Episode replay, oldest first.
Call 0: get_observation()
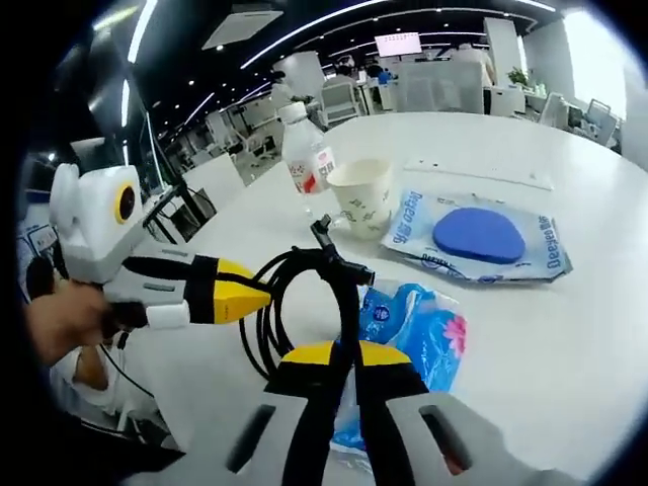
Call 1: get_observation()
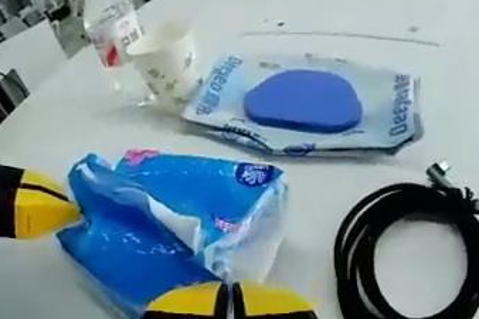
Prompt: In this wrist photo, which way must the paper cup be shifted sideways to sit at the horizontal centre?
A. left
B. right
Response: B. right

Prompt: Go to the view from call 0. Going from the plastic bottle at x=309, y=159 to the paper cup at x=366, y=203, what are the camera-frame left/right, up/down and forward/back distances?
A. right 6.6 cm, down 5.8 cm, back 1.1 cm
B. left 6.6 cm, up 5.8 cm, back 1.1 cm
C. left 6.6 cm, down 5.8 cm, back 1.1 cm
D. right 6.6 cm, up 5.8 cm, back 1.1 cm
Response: A. right 6.6 cm, down 5.8 cm, back 1.1 cm

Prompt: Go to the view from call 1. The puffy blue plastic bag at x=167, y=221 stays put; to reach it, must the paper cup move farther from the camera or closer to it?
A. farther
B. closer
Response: B. closer

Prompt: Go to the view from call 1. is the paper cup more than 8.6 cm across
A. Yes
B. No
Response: B. No

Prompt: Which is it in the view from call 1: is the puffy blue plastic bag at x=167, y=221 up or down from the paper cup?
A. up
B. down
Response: B. down

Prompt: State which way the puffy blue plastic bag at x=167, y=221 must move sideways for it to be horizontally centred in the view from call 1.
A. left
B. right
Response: B. right

